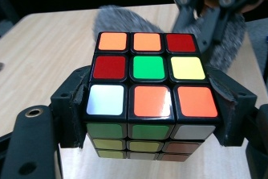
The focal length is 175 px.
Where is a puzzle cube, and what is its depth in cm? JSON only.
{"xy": [148, 88], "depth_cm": 8.6}
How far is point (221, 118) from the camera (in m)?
0.077
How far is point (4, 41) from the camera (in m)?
0.467
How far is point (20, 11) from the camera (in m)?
1.314
